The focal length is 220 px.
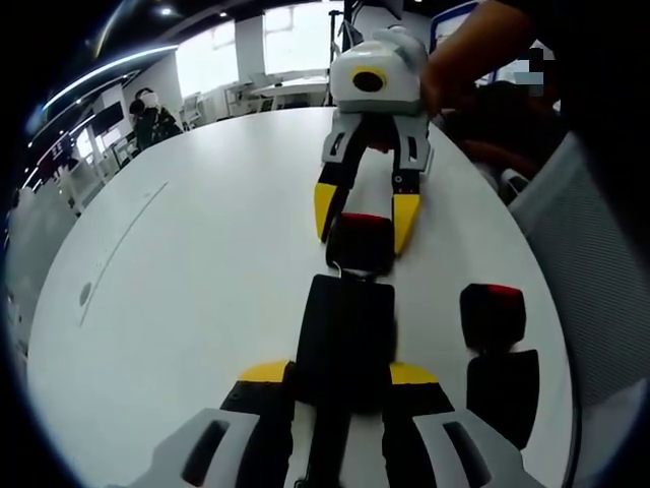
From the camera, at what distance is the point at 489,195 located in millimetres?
244

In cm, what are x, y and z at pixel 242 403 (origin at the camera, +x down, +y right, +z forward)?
(5.5, -3.6, 6.4)

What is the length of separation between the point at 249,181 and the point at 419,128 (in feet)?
0.708

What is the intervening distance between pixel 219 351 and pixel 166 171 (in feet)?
1.432

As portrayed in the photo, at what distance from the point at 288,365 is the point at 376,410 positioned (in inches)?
2.38

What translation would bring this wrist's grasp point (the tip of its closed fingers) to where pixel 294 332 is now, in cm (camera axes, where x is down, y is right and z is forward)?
(-1.0, -3.1, 2.1)

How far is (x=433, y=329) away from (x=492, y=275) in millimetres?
88

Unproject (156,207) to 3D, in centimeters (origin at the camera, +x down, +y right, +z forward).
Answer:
(-8.1, -27.6, 24.0)

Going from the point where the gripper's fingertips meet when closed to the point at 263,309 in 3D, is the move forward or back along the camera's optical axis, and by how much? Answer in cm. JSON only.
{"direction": "forward", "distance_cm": 3.1}

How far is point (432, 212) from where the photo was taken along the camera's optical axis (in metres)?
0.212

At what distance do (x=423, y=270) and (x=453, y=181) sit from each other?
0.181 meters

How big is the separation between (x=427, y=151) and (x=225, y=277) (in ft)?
0.651

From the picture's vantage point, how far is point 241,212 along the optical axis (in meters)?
0.215

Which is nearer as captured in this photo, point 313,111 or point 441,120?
point 313,111

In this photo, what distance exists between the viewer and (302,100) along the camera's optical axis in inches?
73.10

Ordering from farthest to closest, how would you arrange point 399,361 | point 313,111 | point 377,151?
point 313,111 > point 377,151 > point 399,361

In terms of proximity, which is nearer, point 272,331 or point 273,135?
point 272,331

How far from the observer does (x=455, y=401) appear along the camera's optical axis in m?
0.102

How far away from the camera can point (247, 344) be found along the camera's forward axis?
0.130 metres

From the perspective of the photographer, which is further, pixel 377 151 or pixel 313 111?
pixel 313 111

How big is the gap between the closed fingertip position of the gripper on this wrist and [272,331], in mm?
52

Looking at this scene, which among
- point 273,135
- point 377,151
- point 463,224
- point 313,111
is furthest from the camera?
point 313,111

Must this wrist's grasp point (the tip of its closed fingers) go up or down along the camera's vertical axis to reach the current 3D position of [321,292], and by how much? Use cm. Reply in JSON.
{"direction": "up", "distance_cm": 4.2}

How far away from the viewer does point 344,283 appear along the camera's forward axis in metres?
0.117

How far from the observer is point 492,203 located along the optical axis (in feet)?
0.759

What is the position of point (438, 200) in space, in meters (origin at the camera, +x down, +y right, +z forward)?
(-0.070, 0.120, 0.226)

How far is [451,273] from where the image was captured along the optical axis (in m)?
0.163
